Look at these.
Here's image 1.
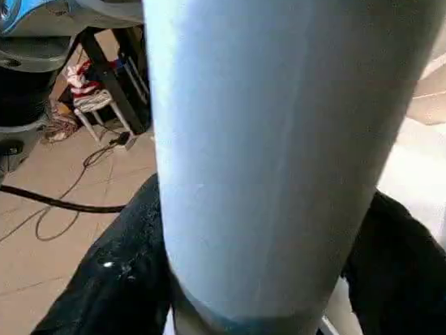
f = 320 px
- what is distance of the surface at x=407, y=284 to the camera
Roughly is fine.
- Roughly 0.07 meters.
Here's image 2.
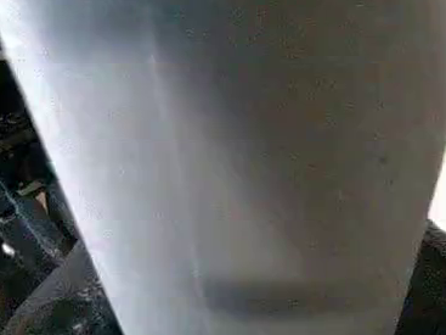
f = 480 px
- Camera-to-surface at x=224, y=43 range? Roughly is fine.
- Looks like 0.04 meters.
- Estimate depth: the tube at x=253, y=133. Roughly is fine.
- About 0.05 meters from the camera.
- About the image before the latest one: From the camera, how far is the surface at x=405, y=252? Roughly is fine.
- I'd say 0.07 meters.
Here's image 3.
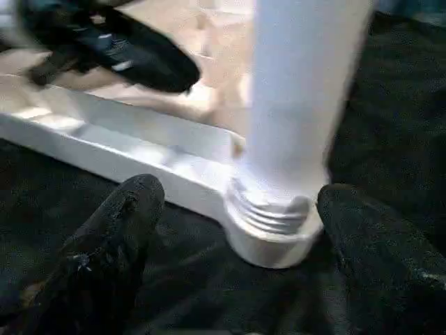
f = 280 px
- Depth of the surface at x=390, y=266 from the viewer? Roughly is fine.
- Roughly 0.06 meters.
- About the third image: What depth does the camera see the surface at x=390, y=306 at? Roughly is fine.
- The camera is 0.06 meters from the surface at x=390, y=306.
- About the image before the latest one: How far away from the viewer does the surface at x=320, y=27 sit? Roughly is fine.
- 0.04 meters, roughly.
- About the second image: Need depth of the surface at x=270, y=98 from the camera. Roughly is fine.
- Approximately 0.04 meters.
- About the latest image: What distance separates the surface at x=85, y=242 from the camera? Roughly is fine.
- Maybe 0.07 meters.
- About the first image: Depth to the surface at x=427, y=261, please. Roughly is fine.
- Estimated at 0.07 meters.
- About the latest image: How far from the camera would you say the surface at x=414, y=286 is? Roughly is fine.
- Its depth is about 0.06 meters.
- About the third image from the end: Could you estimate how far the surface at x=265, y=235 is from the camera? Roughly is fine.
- Approximately 0.06 meters.
